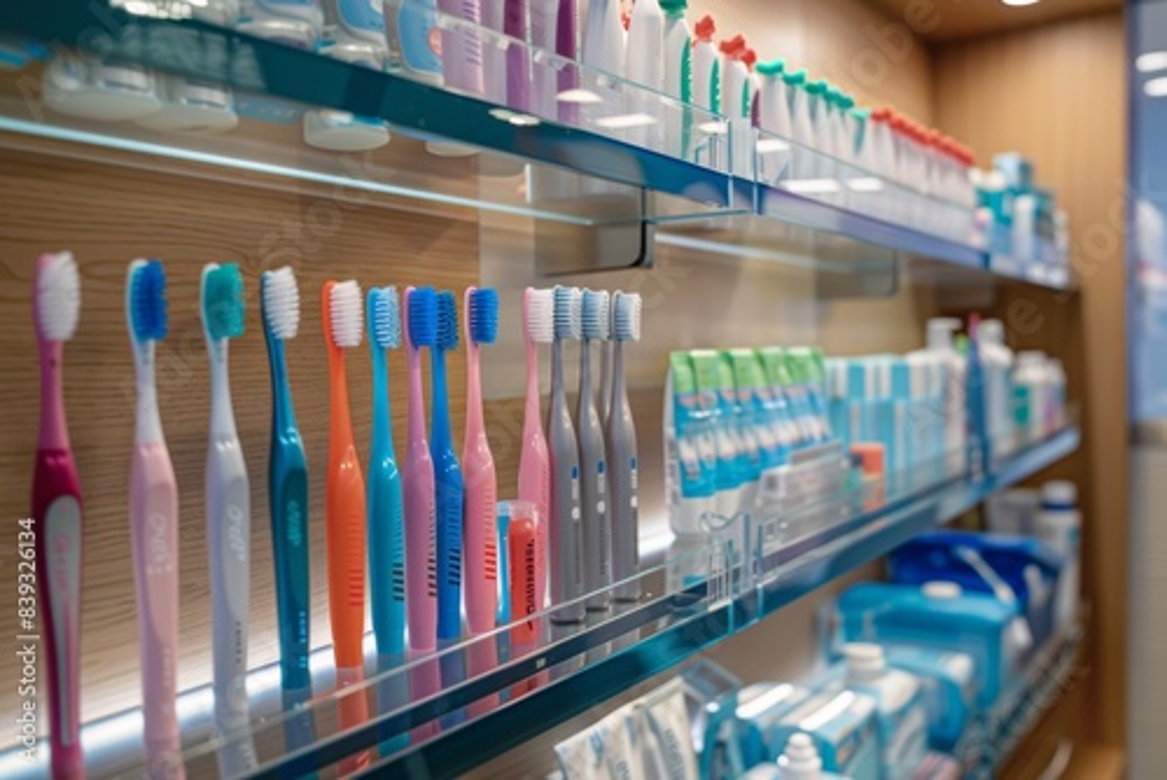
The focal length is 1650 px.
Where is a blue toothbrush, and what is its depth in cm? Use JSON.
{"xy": [288, 505], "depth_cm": 67.2}
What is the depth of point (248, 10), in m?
0.634
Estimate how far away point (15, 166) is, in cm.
68.5
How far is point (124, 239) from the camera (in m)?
0.715
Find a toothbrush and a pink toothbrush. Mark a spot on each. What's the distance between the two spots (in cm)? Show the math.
Toothbrush: at (344, 514), depth ≈ 69.4 cm
Pink toothbrush: at (421, 507), depth ≈ 71.8 cm
Gap across the image ≈ 3.0 cm
Depth gap = 71.8 - 69.4 = 2.4 cm
Distance = sqrt(gap across the image^2 + depth gap^2) = sqrt(3.0^2 + 2.4^2) = 3.8 cm
